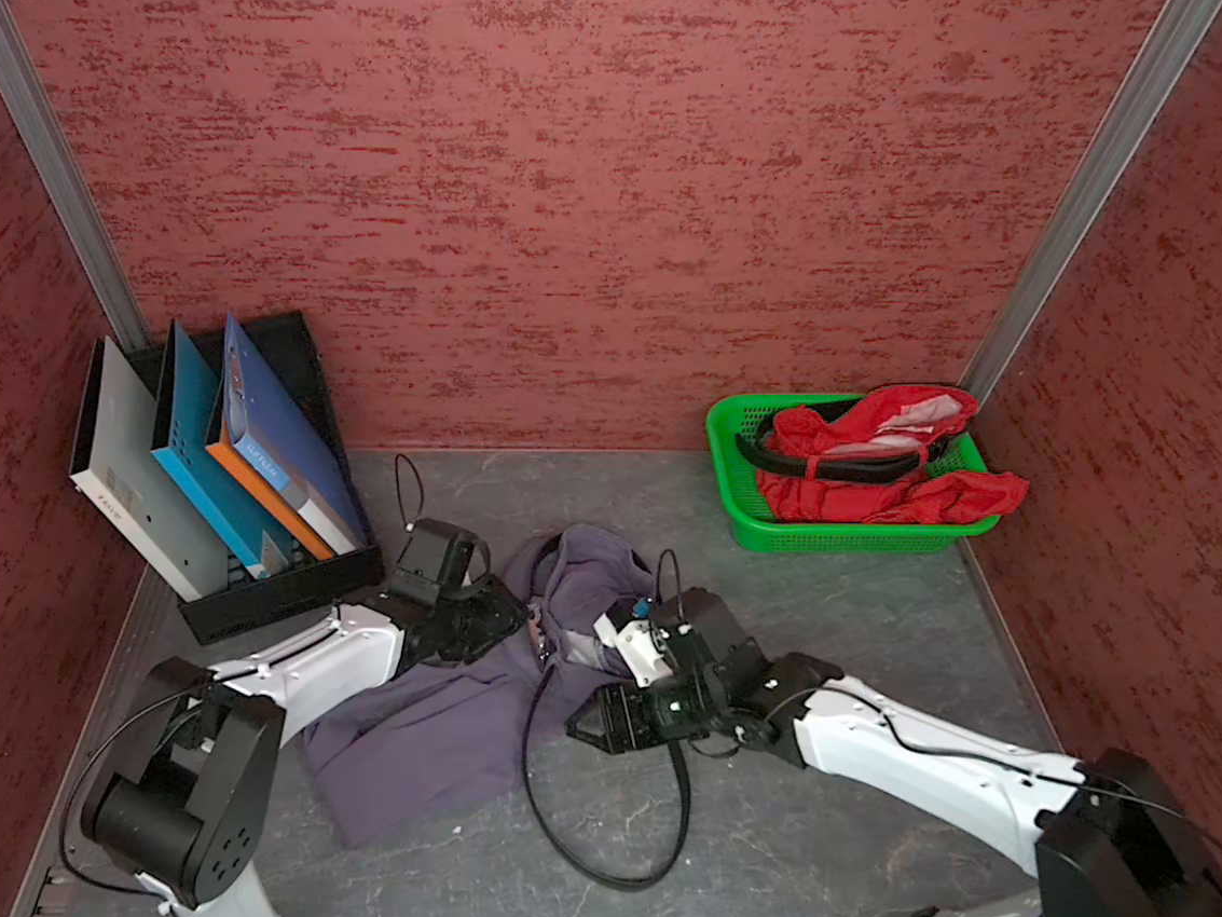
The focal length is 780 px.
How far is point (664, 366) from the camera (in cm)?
113.5
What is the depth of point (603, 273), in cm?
101.9
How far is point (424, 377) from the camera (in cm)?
115.1
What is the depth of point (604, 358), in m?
1.12
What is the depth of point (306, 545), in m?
0.98
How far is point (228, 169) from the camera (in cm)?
91.6
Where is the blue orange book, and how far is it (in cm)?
(264, 448), 84.4 cm
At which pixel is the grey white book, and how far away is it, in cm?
(115, 469), 82.7 cm
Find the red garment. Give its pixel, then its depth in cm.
(788, 429), 119.3 cm
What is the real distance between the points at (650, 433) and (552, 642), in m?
0.44
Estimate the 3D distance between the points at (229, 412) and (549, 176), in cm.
45.7
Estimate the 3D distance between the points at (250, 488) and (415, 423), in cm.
39.6
